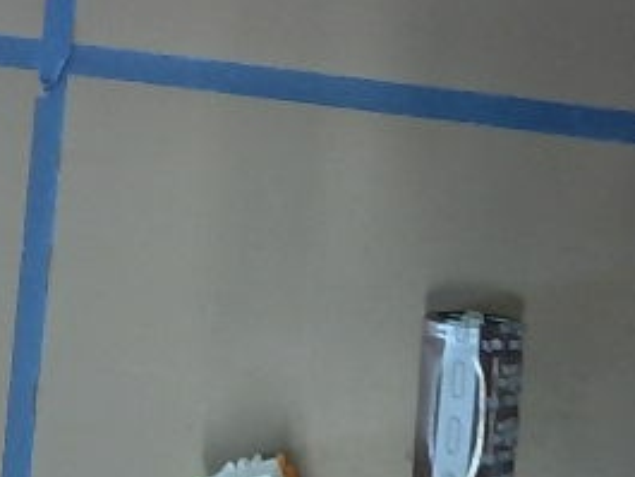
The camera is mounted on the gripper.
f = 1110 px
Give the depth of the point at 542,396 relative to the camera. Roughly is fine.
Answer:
Roughly 14in.
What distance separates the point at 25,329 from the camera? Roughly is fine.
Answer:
Roughly 15in.
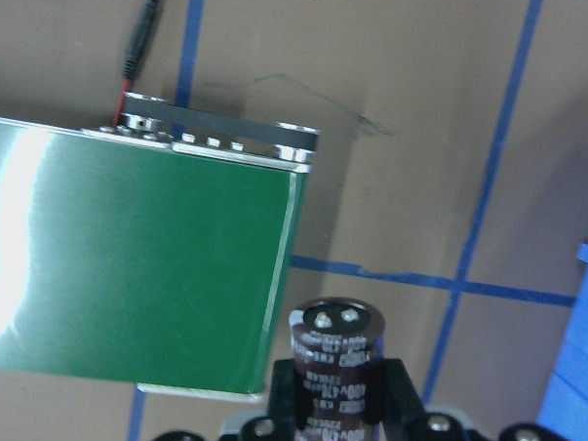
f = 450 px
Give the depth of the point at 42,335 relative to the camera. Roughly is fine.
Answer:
Roughly 11in.
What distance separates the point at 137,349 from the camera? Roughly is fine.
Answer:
Roughly 11in.
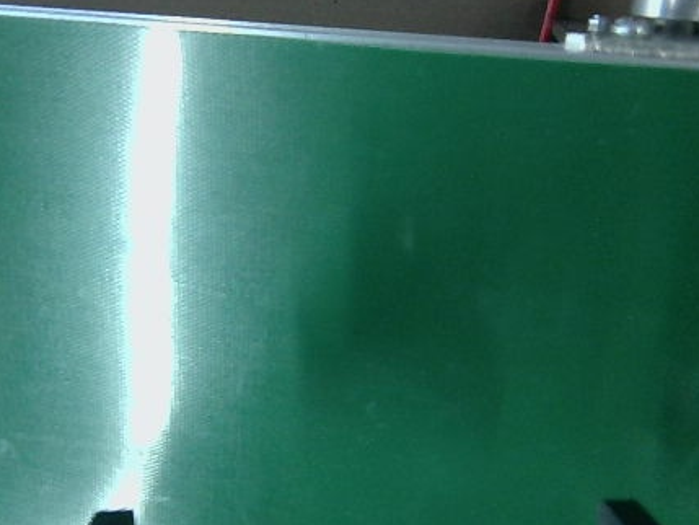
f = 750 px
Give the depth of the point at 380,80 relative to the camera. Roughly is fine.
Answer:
Roughly 6in.
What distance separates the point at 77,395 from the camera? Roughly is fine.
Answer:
Roughly 7in.
